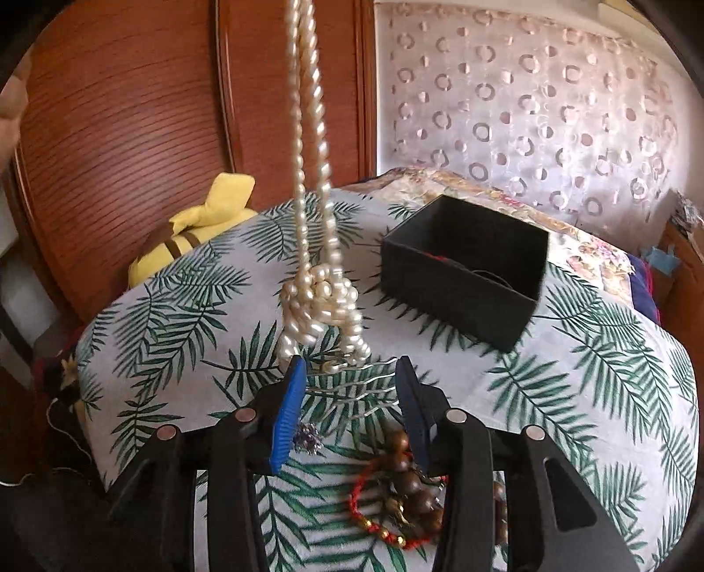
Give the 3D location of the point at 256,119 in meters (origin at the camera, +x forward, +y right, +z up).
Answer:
(0.736, -0.322, 0.601)

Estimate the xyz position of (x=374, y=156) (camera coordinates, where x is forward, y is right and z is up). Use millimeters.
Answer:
(2133, 201, 1223)

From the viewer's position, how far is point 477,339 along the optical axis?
0.20 meters

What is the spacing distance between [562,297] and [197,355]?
356mm

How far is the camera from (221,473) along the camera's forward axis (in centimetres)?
4.7

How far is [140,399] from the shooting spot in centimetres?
16.0

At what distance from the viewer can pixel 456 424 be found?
7.0 cm

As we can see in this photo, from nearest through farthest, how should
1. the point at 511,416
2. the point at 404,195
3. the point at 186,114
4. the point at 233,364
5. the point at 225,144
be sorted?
the point at 511,416 < the point at 233,364 < the point at 186,114 < the point at 225,144 < the point at 404,195

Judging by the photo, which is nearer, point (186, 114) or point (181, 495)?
point (181, 495)

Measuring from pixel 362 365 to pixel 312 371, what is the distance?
36mm

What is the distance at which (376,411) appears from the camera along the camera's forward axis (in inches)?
6.32

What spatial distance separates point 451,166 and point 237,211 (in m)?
1.81

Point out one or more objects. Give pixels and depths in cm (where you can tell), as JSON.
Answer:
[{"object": "leaf-print cloth", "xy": [572, 396], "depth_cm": 14.5}, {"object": "wooden bead bracelet", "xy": [412, 484]}, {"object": "yellow plush toy", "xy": [198, 233], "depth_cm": 54.9}, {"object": "red cord bracelet", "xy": [383, 533]}, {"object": "open black box", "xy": [467, 273], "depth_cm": 17.1}, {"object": "wooden wardrobe", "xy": [119, 132]}]

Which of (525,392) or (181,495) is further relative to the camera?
(525,392)

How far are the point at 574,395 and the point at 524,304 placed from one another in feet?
0.30

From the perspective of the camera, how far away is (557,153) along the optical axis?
1.23 meters

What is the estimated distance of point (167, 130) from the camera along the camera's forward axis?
0.54 m

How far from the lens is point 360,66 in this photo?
92.0 centimetres
